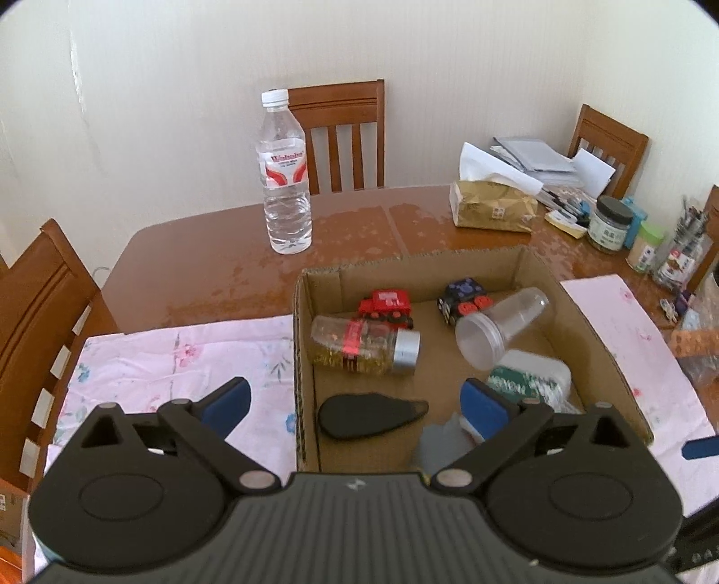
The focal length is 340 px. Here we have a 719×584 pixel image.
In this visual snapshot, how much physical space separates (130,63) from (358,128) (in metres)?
0.877

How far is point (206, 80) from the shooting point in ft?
2.844

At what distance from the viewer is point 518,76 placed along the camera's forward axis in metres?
0.981

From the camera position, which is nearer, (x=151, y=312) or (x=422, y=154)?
(x=151, y=312)

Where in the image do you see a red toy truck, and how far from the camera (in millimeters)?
[386,305], 318 millimeters

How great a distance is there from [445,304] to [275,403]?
0.188 metres

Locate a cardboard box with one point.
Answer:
(584,315)

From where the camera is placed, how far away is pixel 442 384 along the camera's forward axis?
285mm

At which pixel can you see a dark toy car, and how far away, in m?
(463, 299), 0.320 m

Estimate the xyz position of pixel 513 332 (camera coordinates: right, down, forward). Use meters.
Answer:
(0.136, 0.027, 0.265)

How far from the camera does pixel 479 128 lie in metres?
1.143

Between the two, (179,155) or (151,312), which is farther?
(179,155)

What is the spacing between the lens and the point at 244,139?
3.434 feet

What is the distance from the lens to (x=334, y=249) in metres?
0.460

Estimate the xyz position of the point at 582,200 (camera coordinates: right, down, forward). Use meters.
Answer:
(0.447, -0.200, 0.529)

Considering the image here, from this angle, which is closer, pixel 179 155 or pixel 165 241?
pixel 165 241

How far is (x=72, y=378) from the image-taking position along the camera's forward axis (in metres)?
0.296

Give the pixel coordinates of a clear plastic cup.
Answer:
(498, 328)

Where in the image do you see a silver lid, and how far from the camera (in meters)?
(406,352), 0.265 meters

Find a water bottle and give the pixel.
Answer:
(287, 174)

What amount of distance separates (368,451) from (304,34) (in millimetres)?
1163

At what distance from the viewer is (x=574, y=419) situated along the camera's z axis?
7.9 cm

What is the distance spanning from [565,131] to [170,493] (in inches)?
66.91
